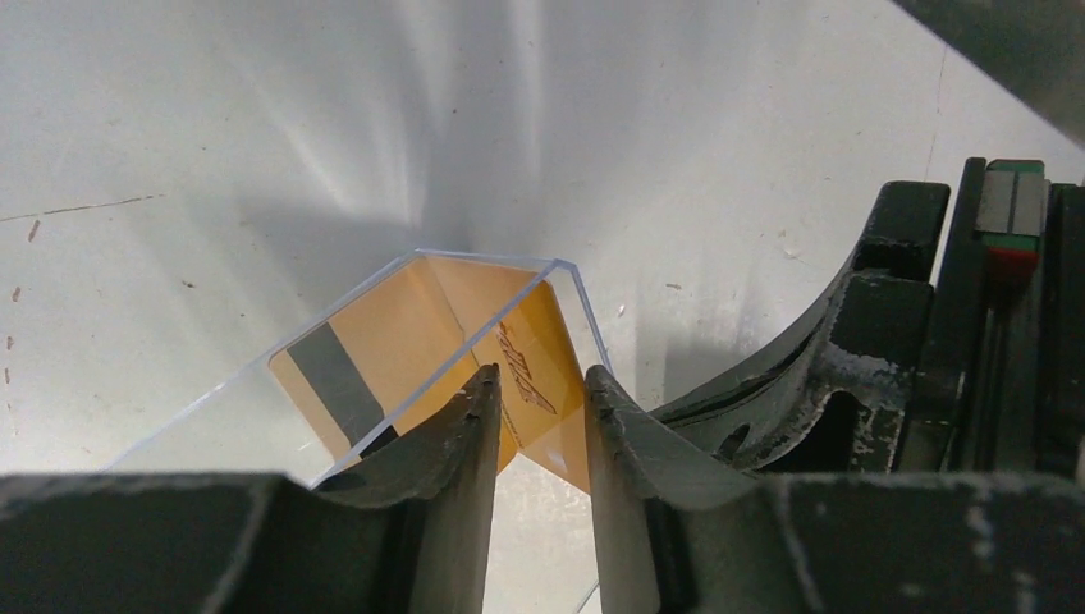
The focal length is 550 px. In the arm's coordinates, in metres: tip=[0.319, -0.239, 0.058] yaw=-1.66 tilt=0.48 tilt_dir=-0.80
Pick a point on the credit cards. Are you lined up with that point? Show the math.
Credit cards: at (371, 346)
Going straight down, the gripper lands at: (540, 378)
Error right in the image: about -0.043 m
Error up in the image: about -0.001 m
Image right, in the arm's axes = (cos(yaw), sin(yaw)) = (cos(-1.66), sin(-1.66)) = (-0.089, -0.996)
Image up, in the arm's axes = (-sin(yaw), cos(yaw)) = (0.996, -0.089)
Move = error right * image right + error up * image up = -0.043 * (-0.089, -0.996) + (-0.001) * (0.996, -0.089) = (0.003, 0.043) m
Goal = tip + move = (0.319, -0.239) + (0.003, 0.043) = (0.322, -0.196) m
Length of the move = sqrt(0.003^2 + 0.043^2) = 0.043 m
Lined up (within 0.02 m)? 0.043 >= 0.02, so no
